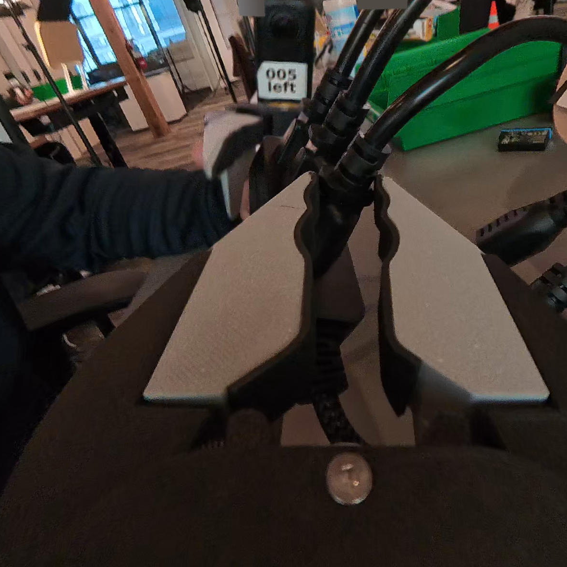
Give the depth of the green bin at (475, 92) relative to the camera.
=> Approximately 42.7 cm
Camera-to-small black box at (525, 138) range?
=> Approximately 37.7 cm
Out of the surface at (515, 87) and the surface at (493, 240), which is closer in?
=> The surface at (493, 240)
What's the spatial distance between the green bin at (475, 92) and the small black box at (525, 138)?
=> Approximately 9.9 cm
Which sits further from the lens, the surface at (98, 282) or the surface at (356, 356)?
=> The surface at (98, 282)
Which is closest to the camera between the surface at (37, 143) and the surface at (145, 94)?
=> The surface at (37, 143)
